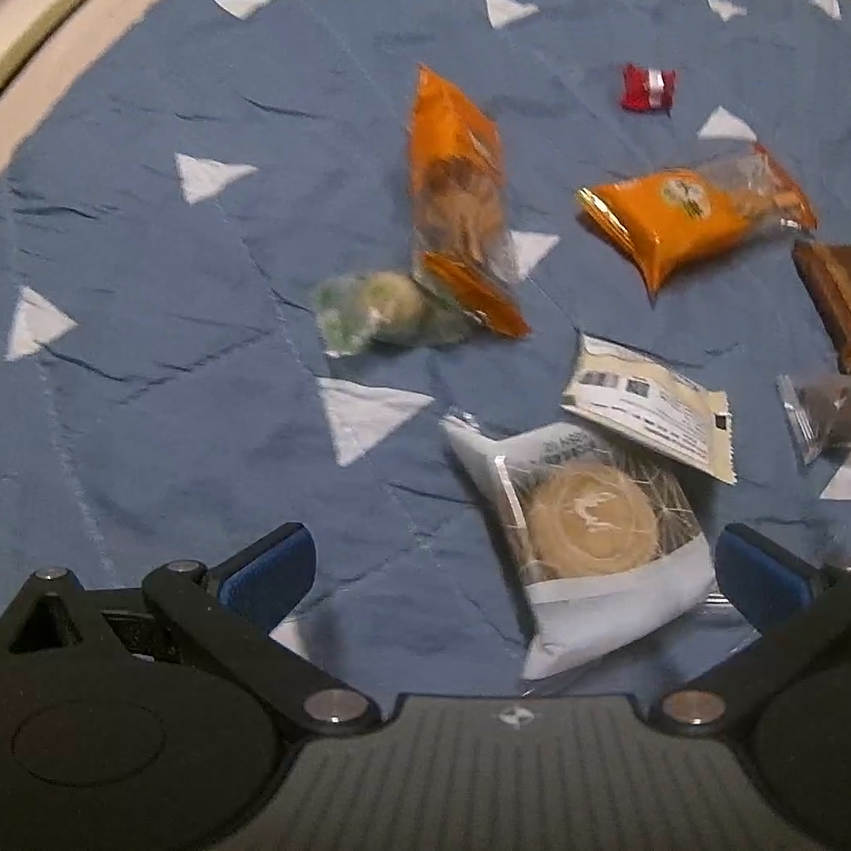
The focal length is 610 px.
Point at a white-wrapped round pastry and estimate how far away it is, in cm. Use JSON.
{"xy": [589, 539], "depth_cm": 19.7}
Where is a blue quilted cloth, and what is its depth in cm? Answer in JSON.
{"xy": [151, 282], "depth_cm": 22.3}
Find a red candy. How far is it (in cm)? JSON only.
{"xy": [648, 88], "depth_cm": 32.8}
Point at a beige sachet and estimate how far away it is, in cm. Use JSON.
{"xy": [650, 408], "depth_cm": 21.6}
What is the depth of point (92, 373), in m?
0.20
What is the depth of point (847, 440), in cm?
24.2
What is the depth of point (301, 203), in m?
0.26
